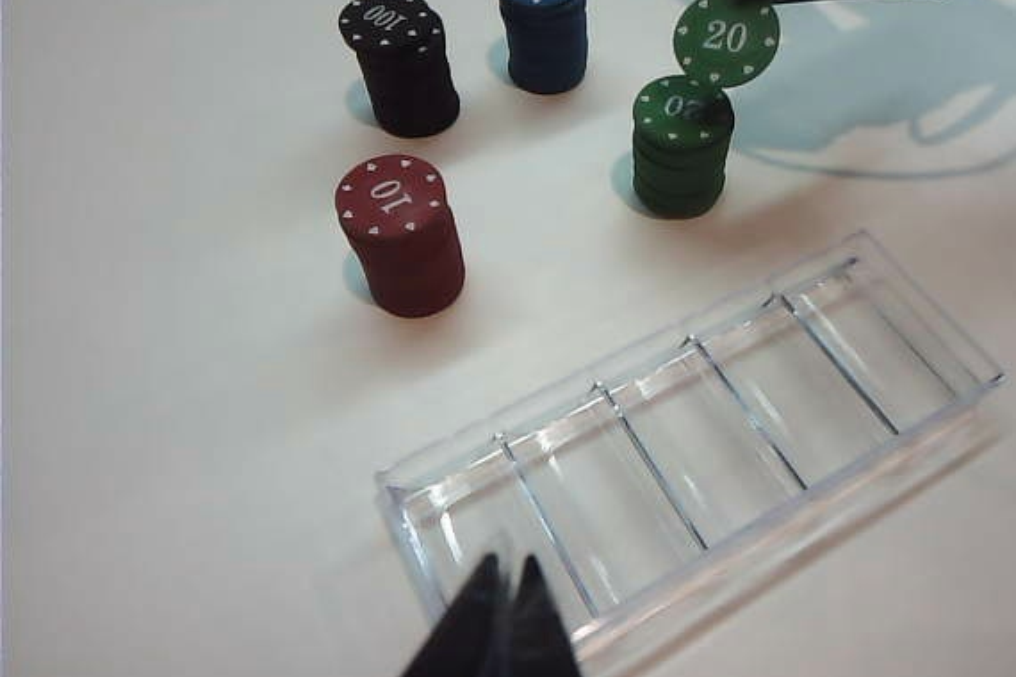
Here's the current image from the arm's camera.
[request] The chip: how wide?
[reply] Approximately 37 mm.
